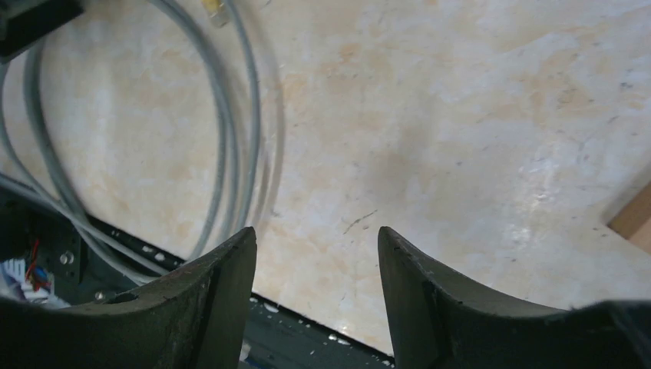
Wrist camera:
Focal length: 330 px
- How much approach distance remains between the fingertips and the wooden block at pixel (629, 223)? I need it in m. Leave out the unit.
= 0.018
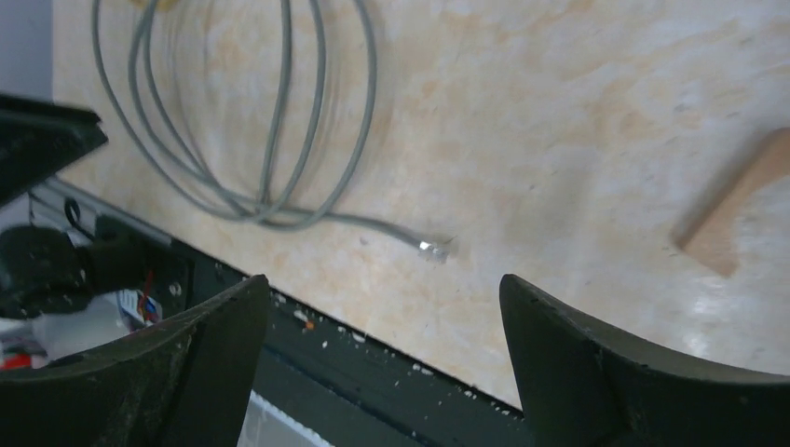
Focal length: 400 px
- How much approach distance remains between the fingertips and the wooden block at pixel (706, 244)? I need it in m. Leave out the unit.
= 0.046
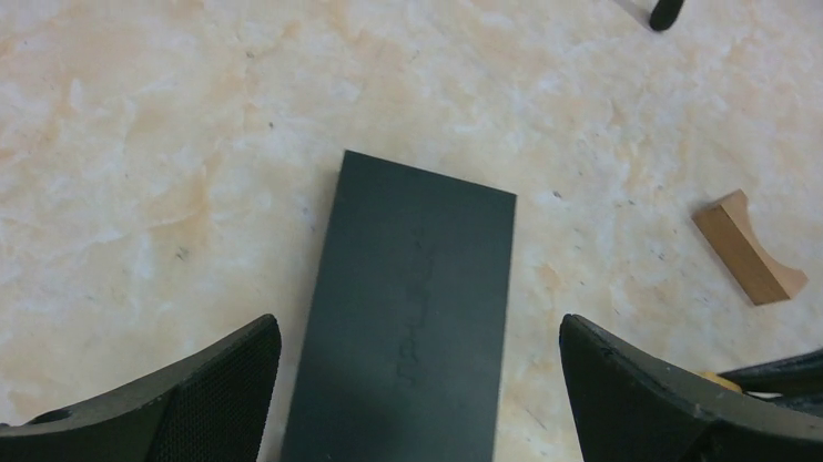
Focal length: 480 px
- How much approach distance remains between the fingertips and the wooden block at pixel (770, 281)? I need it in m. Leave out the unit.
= 0.112
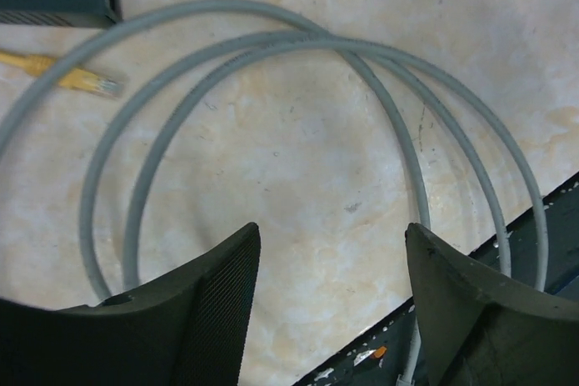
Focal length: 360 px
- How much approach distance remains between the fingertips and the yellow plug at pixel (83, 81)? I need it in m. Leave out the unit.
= 0.082
